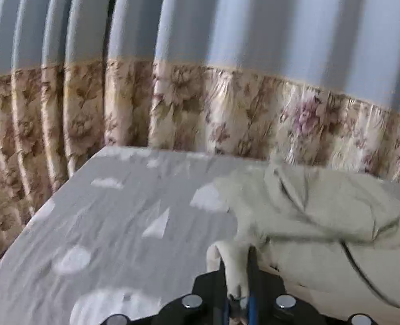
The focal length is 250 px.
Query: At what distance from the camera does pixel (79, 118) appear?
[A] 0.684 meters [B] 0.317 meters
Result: A
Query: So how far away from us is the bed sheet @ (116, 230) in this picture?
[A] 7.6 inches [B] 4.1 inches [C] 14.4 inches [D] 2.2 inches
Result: C
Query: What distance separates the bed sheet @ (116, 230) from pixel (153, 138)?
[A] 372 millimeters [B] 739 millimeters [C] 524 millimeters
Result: A
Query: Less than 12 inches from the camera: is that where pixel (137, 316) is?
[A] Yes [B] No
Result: A
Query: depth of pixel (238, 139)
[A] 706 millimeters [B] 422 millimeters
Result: A
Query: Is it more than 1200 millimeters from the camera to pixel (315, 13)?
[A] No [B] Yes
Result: A
